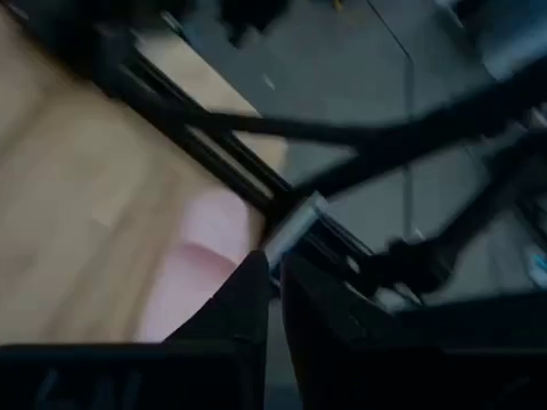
the spot at (186, 78) vs the spot at (133, 335), which is further away
the spot at (186, 78)
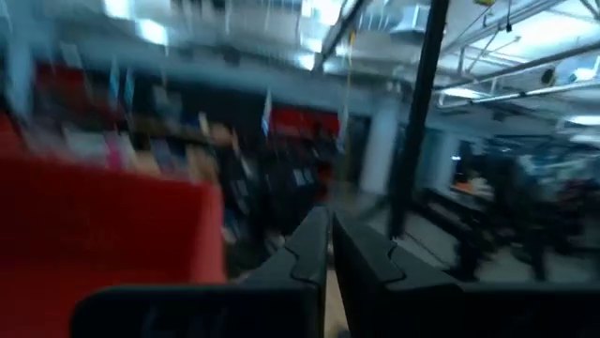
the spot at (180, 113) vs the spot at (50, 299), which is further away
the spot at (180, 113)
